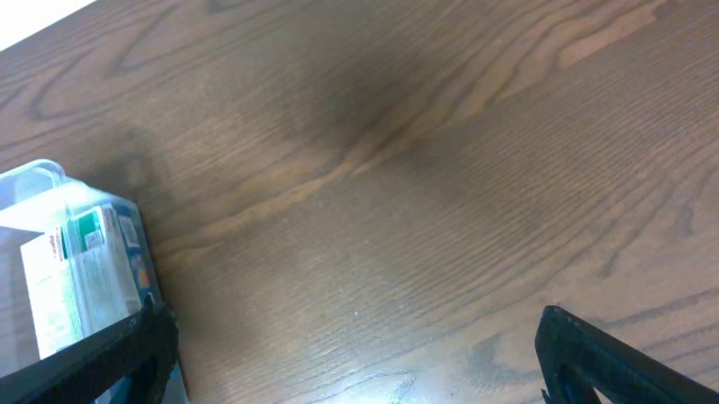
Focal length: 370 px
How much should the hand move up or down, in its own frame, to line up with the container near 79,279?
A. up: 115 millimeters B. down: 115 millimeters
B
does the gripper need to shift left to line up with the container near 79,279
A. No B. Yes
B
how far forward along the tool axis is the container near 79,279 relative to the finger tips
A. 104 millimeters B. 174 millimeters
B
